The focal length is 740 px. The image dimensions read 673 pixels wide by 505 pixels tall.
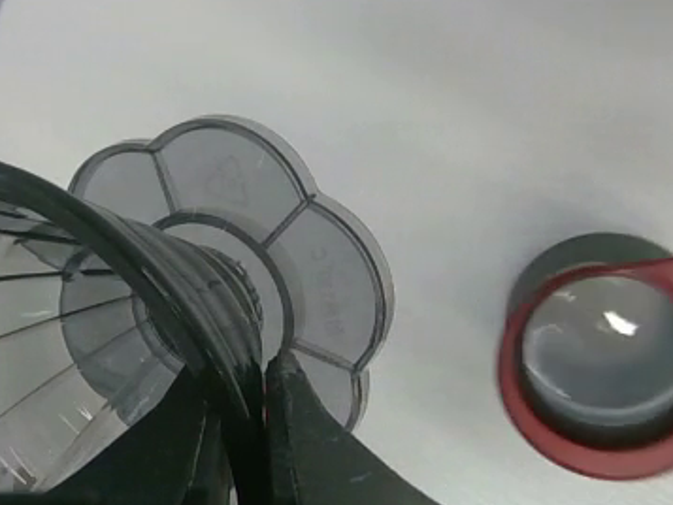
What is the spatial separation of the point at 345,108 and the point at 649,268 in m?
0.20

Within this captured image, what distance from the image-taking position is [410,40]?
0.39 m

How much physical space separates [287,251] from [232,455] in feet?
0.28

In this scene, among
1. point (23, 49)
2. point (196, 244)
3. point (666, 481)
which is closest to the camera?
point (196, 244)

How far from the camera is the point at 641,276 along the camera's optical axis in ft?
0.86

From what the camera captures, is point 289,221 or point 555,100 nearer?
point 289,221

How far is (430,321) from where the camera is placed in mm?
398

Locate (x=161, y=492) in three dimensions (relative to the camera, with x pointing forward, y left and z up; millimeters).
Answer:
(76, 19, -26)

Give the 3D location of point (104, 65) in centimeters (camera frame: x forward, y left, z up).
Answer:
(45.2, 14.6, 11.8)

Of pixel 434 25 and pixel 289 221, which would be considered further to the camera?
pixel 434 25

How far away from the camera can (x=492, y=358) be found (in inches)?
15.34

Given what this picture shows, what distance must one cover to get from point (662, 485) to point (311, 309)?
271mm

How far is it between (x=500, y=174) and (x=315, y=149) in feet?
0.33

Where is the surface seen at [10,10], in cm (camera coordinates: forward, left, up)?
(47.2, 21.8, 16.3)

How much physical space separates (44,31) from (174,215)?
0.35m

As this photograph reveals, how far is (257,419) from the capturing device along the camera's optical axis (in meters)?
0.10

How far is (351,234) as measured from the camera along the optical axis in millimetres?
170

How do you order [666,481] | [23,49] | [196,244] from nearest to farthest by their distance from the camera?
[196,244] < [666,481] < [23,49]

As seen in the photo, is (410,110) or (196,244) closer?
(196,244)

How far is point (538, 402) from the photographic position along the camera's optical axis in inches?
11.33

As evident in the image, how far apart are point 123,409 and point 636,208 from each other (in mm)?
278

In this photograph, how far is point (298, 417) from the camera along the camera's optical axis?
0.340 ft

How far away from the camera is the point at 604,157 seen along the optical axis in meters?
0.37
